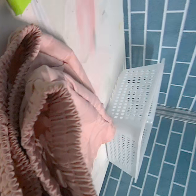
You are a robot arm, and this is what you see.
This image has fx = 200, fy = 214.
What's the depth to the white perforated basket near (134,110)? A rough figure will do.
About 25 in.
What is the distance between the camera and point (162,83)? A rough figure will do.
About 37 in.
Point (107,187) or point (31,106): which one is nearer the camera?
Point (31,106).
